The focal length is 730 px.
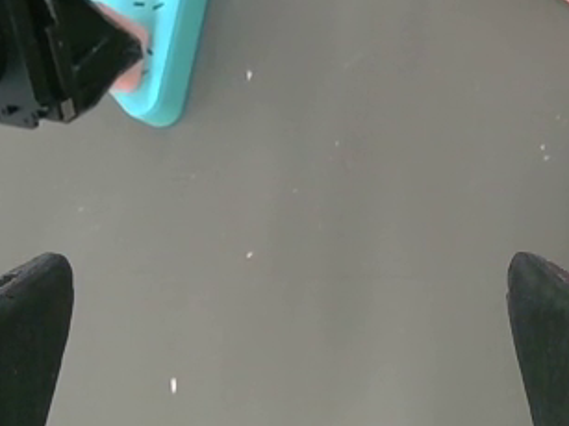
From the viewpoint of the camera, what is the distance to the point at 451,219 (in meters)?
0.344

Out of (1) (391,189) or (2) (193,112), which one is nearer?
(1) (391,189)

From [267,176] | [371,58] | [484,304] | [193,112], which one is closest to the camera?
[484,304]

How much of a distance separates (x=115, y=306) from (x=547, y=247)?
26.9 cm

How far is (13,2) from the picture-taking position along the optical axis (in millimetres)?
316

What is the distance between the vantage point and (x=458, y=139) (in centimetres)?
34.8

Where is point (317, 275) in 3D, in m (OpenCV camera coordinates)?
(0.018, 0.032, 0.383)

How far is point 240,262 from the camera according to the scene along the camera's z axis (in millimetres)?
413

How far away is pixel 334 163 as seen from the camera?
387 mm

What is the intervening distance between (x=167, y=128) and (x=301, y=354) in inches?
6.74

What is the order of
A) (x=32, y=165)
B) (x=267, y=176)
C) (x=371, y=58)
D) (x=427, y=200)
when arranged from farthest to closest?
(x=32, y=165) > (x=267, y=176) > (x=371, y=58) > (x=427, y=200)

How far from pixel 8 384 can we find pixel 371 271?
26.1 cm

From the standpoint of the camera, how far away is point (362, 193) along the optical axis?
1.228 feet

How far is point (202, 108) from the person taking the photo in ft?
1.464

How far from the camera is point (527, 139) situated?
329mm

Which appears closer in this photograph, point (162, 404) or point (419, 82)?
point (419, 82)

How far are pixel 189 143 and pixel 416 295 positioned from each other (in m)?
0.176

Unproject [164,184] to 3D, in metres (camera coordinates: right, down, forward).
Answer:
(-0.075, -0.018, 0.455)

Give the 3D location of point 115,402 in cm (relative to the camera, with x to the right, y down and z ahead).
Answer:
(-10.2, 11.5, 45.2)

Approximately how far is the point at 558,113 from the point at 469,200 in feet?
0.186

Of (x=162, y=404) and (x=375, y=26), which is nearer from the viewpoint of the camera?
(x=375, y=26)

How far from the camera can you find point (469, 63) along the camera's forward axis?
350 mm

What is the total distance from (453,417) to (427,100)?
5.97 inches
